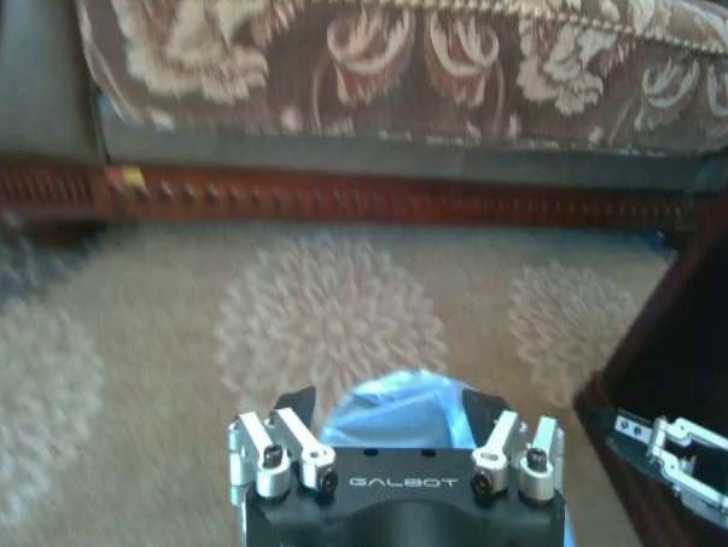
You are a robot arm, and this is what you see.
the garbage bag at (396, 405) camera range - 374 mm
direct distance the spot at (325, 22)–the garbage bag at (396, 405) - 428 mm
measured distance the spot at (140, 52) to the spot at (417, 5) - 396 mm
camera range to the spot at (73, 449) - 561 mm
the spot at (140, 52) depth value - 537 mm
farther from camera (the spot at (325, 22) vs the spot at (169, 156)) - The spot at (169, 156)
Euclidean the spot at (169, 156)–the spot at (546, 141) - 692 mm
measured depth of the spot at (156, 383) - 643 mm
